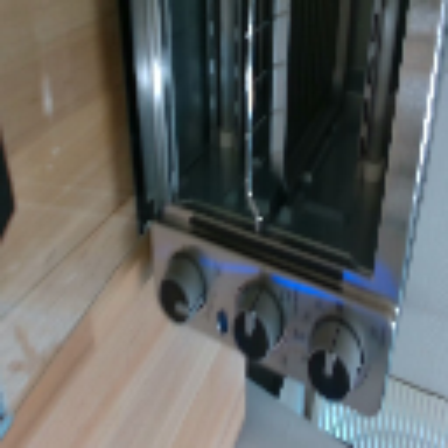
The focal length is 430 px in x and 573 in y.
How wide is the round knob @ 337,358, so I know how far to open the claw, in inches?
Looks like 1.4 inches.
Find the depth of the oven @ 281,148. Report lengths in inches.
It's roughly 13.6 inches from the lens.
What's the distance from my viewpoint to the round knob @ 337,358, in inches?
Close to 11.3 inches.
